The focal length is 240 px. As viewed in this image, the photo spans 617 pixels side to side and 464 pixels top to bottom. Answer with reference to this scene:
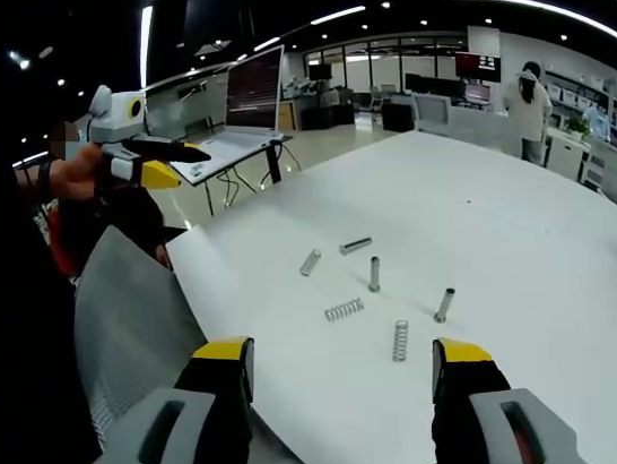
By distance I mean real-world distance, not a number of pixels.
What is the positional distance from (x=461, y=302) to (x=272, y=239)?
356 mm

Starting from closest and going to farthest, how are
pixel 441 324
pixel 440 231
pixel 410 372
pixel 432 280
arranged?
1. pixel 410 372
2. pixel 441 324
3. pixel 432 280
4. pixel 440 231

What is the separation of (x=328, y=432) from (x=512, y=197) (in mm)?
675

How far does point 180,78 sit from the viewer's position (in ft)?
15.005

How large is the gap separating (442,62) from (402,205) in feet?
19.662

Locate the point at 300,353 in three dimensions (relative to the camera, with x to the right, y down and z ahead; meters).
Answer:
(-0.014, 0.148, 0.267)

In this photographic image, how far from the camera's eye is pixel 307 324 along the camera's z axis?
30.2 cm

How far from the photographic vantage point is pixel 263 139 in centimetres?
57.5

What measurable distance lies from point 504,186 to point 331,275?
0.593 m

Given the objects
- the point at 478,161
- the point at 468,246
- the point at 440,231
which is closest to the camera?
the point at 468,246

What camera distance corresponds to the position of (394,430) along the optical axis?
0.167 metres

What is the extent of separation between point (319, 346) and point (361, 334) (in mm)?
55

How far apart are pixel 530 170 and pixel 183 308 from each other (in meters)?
1.166

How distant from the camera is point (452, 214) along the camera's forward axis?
1.466ft

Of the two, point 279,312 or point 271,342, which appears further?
point 279,312

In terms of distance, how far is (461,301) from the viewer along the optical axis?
10.87 inches

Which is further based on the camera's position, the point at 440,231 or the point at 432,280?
the point at 440,231

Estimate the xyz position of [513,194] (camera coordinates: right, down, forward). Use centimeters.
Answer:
(56.3, -11.2, 47.9)

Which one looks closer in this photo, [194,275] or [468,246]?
[468,246]

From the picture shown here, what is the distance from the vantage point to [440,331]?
250mm

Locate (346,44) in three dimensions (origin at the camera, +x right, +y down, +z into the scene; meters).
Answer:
(0.775, -4.720, 4.620)

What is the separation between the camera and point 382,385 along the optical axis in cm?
21.4

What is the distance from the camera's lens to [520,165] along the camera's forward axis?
638mm
